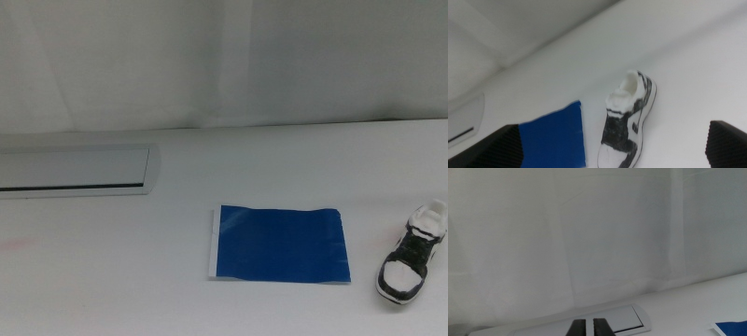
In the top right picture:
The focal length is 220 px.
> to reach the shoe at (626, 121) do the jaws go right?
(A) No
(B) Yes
B
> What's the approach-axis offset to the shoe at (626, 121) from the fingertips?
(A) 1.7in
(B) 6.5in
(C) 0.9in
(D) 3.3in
B
